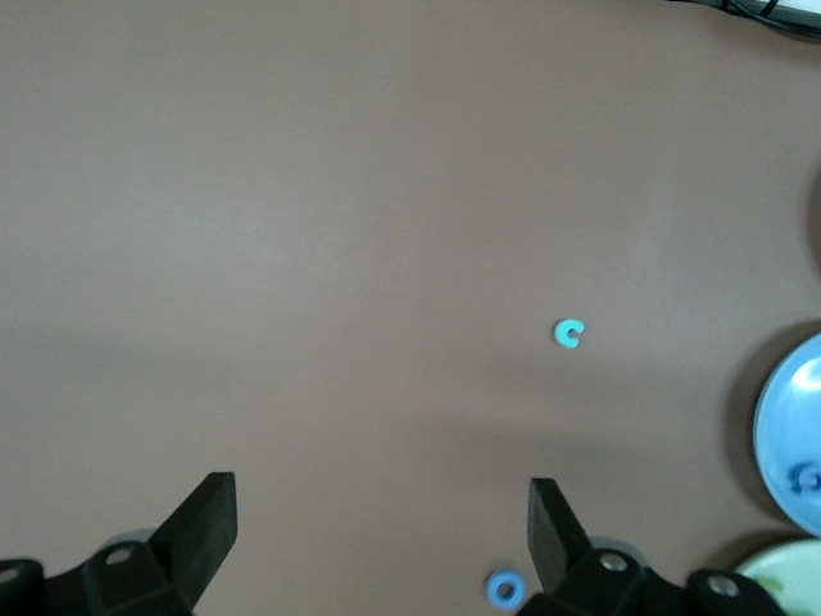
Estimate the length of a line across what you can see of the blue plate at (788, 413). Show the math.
Actual size ≈ 13.9 cm
Opposite edges: (787, 356), (787, 515)
Size in pixels = 515 - 356 = 159 px
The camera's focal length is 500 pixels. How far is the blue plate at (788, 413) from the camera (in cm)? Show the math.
Distance = focal length × actual size / size in pixels = 500 × 13.9 / 159 = 43.7 cm
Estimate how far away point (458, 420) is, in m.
0.449
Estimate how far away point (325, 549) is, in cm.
45.2
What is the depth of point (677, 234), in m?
0.445
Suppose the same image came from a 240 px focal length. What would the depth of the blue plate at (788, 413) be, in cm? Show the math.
Distance = focal length × actual size / size in pixels = 240 × 13.9 / 159 = 21.0 cm
